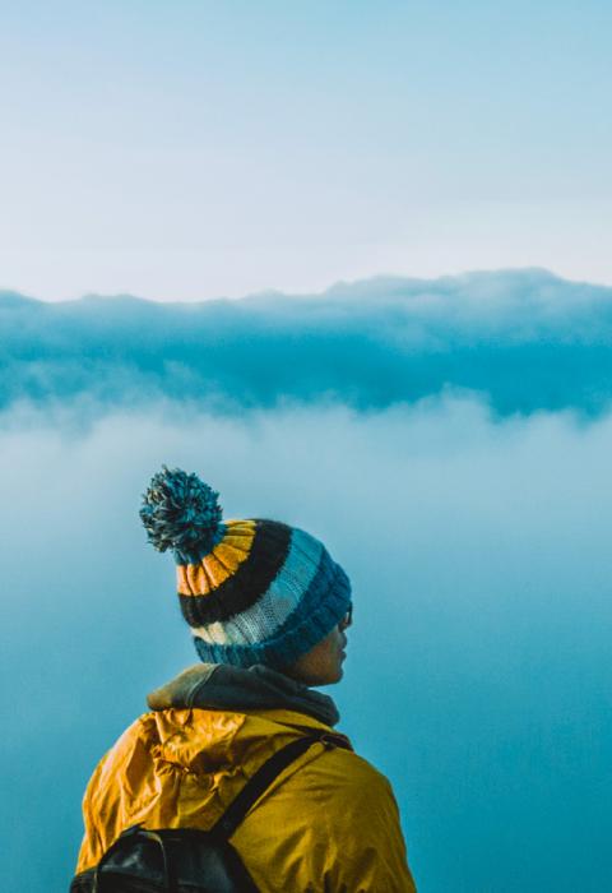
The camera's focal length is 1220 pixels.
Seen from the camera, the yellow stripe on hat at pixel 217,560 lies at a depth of 1.8 m.
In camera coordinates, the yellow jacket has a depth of 1.5 m.
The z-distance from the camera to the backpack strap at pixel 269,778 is 1.5 m.
